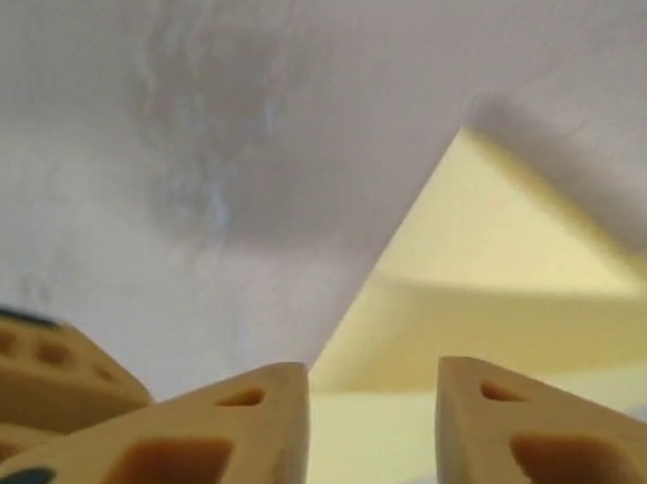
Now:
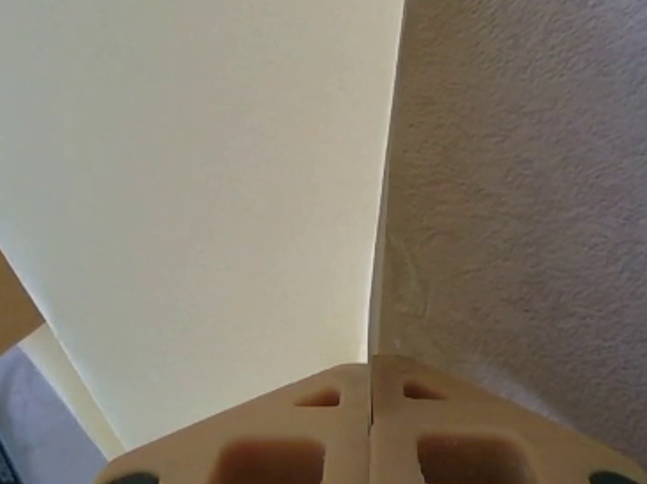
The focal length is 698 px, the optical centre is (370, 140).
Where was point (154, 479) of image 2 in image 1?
on the gripper
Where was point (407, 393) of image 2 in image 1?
on the gripper
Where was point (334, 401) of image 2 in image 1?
on the gripper
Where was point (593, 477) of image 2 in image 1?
on the gripper
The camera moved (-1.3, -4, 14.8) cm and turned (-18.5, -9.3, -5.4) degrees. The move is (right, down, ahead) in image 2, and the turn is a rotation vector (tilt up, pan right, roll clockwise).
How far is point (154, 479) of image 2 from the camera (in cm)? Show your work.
Same point in image 1: it moves with the camera, so can't triangulate
Depth by eye ≈ 6.3 cm
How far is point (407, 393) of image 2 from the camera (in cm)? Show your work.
Same point in image 1: it moves with the camera, so can't triangulate
Depth by eye ≈ 8.2 cm
